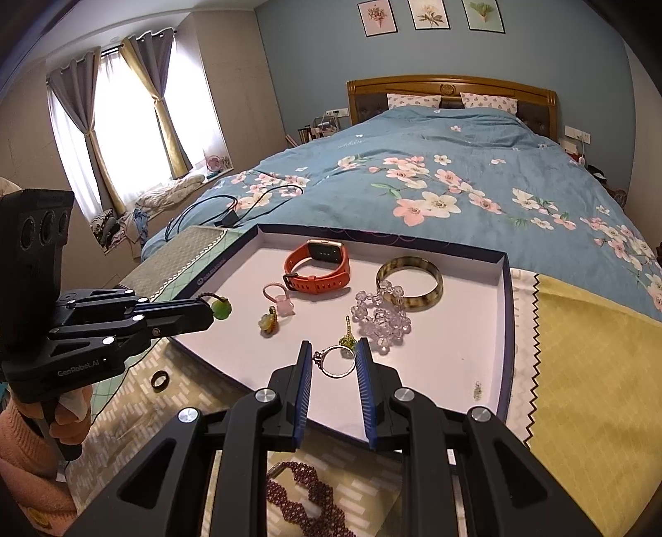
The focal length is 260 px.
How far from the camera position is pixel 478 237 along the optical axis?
38.0 cm

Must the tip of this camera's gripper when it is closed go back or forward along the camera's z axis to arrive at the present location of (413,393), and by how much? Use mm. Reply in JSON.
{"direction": "back", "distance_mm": 50}

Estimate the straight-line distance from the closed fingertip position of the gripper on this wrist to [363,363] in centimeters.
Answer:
3.1

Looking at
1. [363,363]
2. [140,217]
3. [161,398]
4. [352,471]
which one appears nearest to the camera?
[363,363]

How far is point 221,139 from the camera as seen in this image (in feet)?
6.559

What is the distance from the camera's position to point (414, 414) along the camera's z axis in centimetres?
6.9

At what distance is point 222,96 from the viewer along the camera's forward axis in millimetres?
1767

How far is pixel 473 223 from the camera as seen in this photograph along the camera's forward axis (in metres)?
0.413

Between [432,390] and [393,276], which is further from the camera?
[393,276]

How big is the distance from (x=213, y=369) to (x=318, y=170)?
0.900 m

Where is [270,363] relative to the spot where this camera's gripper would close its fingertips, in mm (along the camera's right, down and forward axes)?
(-51, 26, 65)

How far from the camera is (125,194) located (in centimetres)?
166.3

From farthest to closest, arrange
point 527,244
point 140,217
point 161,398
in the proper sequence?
point 140,217 > point 527,244 > point 161,398

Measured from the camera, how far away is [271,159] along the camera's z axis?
1.180 meters

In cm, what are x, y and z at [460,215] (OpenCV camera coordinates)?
(25.0, -13.9, 43.9)

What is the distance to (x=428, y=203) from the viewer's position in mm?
476

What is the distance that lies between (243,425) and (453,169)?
813 mm

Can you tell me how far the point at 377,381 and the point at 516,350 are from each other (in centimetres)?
14.4

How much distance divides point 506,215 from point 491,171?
363 millimetres

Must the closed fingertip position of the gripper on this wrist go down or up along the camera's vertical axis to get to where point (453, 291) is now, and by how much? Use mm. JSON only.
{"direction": "up", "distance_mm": 32}

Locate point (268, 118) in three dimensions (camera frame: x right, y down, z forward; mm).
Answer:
(-708, -1861, 2315)

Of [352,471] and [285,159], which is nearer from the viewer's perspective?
[352,471]

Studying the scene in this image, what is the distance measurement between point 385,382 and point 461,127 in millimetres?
1707

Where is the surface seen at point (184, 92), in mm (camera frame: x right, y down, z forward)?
(-1486, -1953, 1660)

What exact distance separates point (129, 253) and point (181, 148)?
3.757 feet

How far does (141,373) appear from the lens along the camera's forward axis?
0.200 metres

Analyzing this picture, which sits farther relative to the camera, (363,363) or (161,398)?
(161,398)
